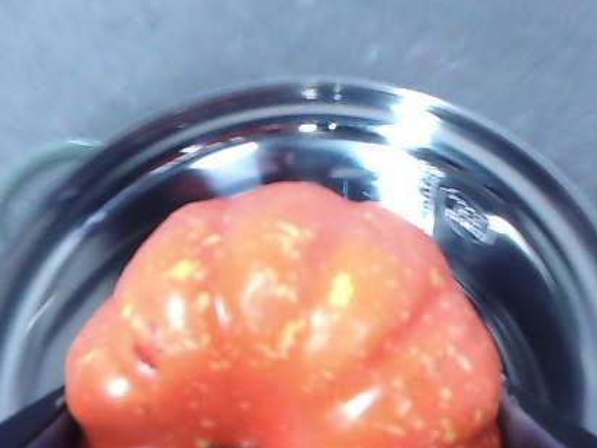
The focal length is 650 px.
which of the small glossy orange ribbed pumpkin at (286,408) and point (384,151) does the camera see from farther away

Point (384,151).

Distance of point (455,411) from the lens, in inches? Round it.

4 in.

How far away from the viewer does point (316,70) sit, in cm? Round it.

47 cm.

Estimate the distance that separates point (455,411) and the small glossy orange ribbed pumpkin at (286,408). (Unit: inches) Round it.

1 in.

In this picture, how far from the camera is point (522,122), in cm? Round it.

43 cm.

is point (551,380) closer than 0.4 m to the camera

Yes.

